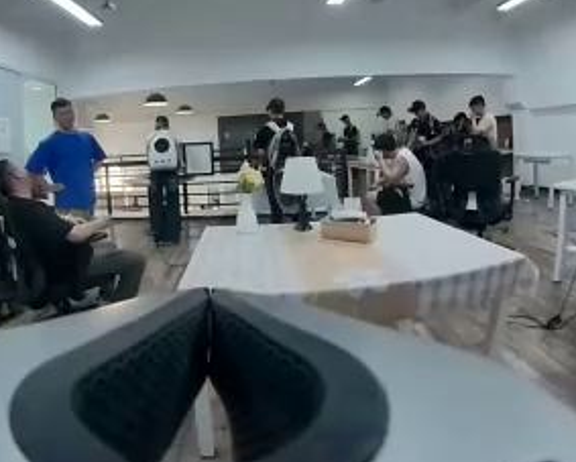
<question>For this image, determine the depth of pixel <399, 304>.</question>
<answer>102.7 cm.</answer>
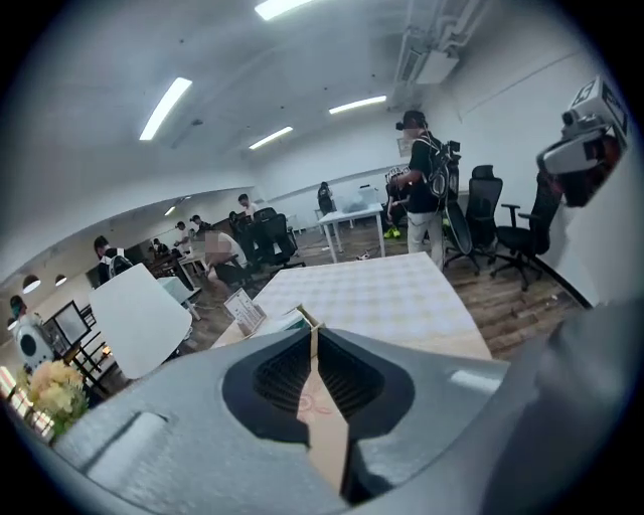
<question>For this image, determine the depth of pixel <250, 147>.</question>
<answer>319.2 cm.</answer>
